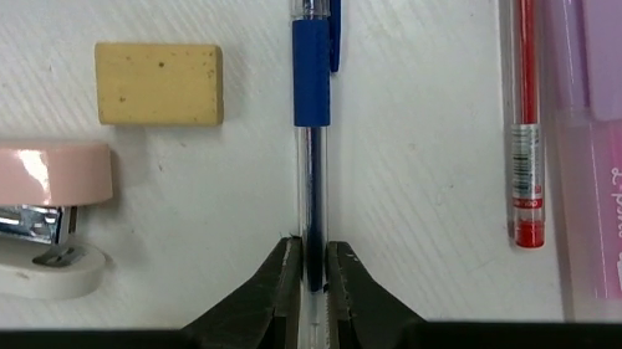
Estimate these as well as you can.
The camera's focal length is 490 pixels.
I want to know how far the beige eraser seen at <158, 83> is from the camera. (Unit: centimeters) Approximately 12.9 centimeters
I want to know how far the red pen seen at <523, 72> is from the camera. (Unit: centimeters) Approximately 14.0 centimeters
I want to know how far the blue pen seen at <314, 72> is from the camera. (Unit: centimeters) Approximately 13.3 centimeters
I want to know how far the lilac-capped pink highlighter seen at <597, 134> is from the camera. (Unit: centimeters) Approximately 13.6 centimeters
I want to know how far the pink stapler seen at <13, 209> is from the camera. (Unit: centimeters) Approximately 12.7 centimeters
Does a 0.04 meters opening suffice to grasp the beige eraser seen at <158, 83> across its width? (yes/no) Yes
